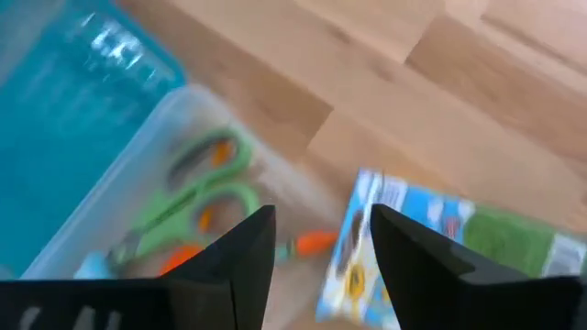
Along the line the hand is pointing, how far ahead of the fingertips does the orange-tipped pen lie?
~5.4 cm.
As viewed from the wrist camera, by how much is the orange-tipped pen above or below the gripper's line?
5.1 cm down.
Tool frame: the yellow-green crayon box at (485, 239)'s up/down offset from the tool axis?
3.8 cm down.
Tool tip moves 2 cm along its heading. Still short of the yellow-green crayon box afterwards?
Yes.
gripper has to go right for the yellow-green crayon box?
Yes.
